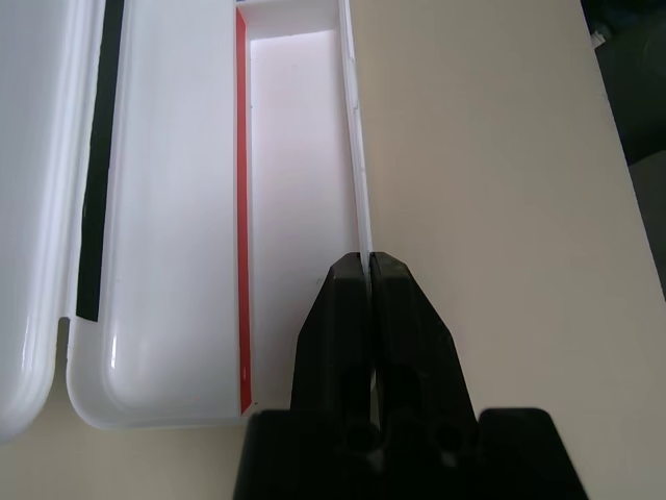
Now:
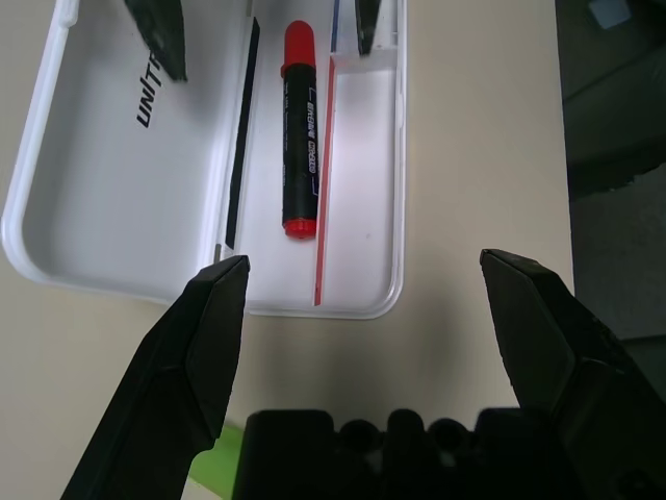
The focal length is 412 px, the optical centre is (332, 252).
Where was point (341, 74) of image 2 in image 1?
[256, 39]
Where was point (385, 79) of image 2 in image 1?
[323, 44]
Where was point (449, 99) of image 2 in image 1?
[422, 61]
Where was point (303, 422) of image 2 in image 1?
on the gripper
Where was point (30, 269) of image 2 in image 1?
out of view
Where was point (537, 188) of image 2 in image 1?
[578, 181]
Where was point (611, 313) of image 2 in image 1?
hidden
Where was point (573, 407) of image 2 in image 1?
on the gripper
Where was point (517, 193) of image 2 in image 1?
[550, 192]
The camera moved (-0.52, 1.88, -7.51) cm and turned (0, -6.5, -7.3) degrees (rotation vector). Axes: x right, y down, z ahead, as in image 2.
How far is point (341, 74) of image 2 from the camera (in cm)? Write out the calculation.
Match in image 1: (256, 39)
Lens distortion: small
Corrected for the turn = (256, 39) rotated by (0, 6.5, 7.3) degrees = (331, 36)
Disparity in y = 36 - 74 = -38 px
Pixels from centre = 36 - 252 = -216 px
Depth = (focal length · move down - pixels from centre · move ahead) / disparity = (412 · 1.88 - (-216) · (-7.51)) / (-38) = (774.56 - 1622.16) / (-38) = -847.6 / (-38) = 22.3 cm
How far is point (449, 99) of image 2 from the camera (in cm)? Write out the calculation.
Match in image 1: (422, 61)
Lens distortion: small
Corrected for the turn = (422, 61) rotated by (0, 6.5, 7.3) degrees = (497, 71)
Disparity in x = 497 - 449 = 48 px
Pixels from centre = 497 - 332 = 165 px
Depth = (focal length · move right - pixels from centre · move ahead) / disparity = (412 · (-0.52) - 165 · (-7.51)) / 48 = (-214.24 - (-1239.15)) / 48 = 1024.91 / 48 = 21.4 cm
